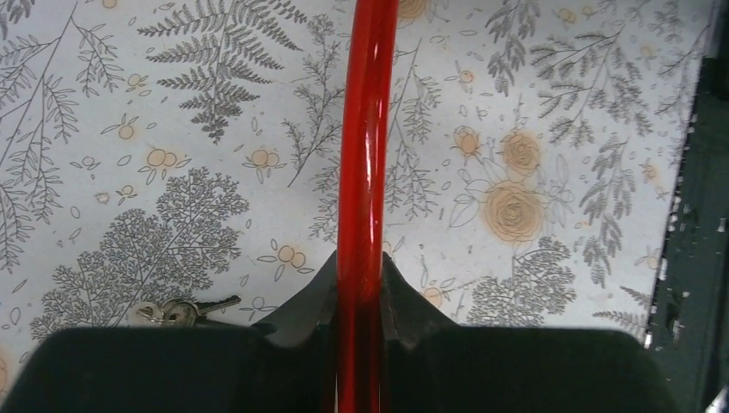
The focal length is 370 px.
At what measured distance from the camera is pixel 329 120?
0.774 feet

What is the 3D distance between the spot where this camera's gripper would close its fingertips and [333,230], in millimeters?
77

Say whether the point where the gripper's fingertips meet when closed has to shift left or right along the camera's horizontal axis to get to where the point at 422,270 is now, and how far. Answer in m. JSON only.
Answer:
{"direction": "right", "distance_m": 0.036}

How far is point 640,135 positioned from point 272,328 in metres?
0.299

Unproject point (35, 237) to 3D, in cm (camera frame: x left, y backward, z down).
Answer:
(18.2, -20.1, 1.5)

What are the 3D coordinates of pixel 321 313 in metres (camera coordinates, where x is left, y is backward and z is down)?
(0.010, -0.084, 0.023)

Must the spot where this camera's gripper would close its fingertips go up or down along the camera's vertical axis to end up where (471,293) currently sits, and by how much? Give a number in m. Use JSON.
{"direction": "down", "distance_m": 0.032}

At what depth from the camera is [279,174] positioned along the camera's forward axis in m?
0.225

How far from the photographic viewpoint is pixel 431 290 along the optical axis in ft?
0.736

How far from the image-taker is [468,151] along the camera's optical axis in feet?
0.802

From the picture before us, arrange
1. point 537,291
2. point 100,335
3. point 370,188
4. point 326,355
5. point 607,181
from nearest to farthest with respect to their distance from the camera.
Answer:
point 100,335 < point 326,355 < point 370,188 < point 537,291 < point 607,181

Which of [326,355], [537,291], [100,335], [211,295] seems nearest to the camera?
[100,335]

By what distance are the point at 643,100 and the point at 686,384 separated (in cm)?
19.6

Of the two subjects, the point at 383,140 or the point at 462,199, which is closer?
the point at 383,140

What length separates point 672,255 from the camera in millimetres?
249

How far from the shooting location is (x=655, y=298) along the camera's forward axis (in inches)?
9.50

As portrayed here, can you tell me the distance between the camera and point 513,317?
0.747 feet

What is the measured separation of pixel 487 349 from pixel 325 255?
191 millimetres

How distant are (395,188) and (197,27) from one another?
164 millimetres

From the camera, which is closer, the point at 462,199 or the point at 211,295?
the point at 211,295

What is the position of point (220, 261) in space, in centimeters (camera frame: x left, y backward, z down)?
(8.4, -21.2, 2.9)

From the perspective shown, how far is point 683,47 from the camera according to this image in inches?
11.18

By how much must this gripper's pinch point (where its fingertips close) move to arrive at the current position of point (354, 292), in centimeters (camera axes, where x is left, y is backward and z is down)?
(0.1, 5.0, 0.3)

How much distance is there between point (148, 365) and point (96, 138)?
0.780 feet

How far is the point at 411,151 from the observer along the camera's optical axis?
239 millimetres

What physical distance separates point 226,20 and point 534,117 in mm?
217

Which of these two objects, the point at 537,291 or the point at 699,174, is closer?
the point at 537,291
